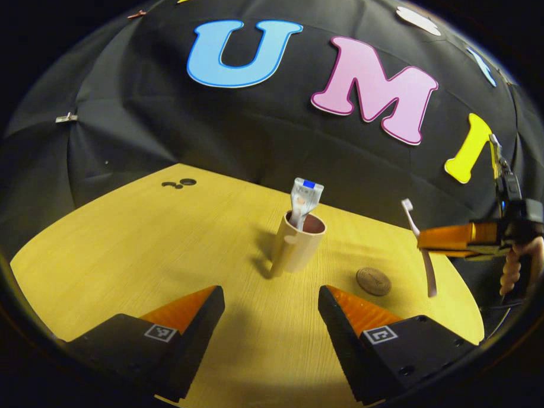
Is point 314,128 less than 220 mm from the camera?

no

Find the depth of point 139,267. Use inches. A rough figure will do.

approx. 8 in

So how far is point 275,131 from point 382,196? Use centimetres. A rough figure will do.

approx. 40 cm

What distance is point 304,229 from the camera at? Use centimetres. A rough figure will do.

approx. 33 cm

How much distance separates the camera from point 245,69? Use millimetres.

approx. 369 mm

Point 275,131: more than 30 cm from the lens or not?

yes

